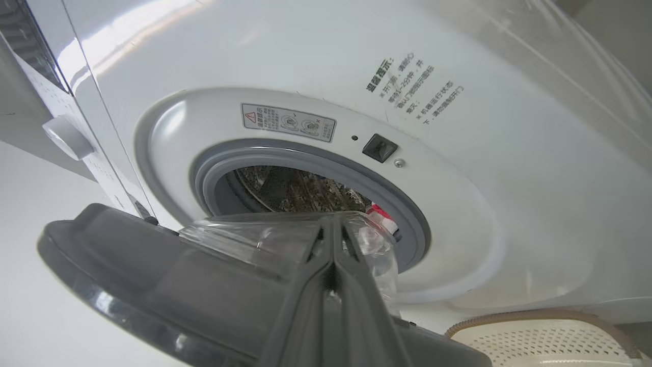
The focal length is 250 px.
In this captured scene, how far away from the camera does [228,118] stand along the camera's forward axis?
0.723 ft

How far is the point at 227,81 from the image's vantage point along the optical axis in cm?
16.9

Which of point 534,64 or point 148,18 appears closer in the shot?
point 534,64

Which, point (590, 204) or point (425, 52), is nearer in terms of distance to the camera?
point (425, 52)

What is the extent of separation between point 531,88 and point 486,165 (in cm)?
5.6

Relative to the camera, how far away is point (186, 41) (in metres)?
0.152

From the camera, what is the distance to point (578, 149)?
0.456 ft

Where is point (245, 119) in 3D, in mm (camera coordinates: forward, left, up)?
(217, 69, 74)

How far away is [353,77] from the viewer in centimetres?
14.3

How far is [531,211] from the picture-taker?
190 millimetres

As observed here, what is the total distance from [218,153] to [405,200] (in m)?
0.201

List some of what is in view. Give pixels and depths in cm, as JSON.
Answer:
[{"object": "white washing machine", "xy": [509, 153], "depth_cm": 15.5}]

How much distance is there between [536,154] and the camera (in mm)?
150

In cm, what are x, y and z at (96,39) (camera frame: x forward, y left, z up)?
(16.9, 16.3, 11.8)

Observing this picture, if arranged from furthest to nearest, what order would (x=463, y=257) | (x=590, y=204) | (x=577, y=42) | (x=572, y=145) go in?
1. (x=463, y=257)
2. (x=590, y=204)
3. (x=572, y=145)
4. (x=577, y=42)

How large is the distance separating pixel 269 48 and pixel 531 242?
263 mm

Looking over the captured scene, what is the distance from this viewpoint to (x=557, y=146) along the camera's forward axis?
14.1cm

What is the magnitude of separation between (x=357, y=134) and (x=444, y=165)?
74mm
